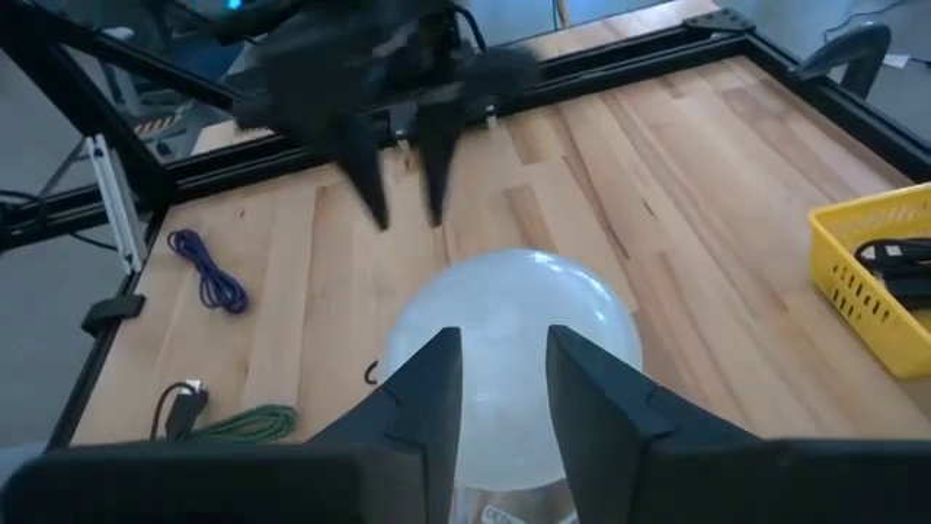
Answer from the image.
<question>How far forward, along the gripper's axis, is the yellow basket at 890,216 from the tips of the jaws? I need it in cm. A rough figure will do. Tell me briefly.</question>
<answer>21 centimeters forward.</answer>
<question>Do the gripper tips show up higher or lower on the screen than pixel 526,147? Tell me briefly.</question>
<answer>In the picture, the gripper tips appear lower than pixel 526,147.</answer>
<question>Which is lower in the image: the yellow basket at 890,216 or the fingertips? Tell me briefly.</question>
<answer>In the image, the fingertips appear lower than the yellow basket at 890,216.</answer>
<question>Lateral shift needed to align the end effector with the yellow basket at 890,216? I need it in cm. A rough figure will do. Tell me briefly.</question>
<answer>Roughly 28 centimeters to the right for the yellow basket at 890,216.</answer>
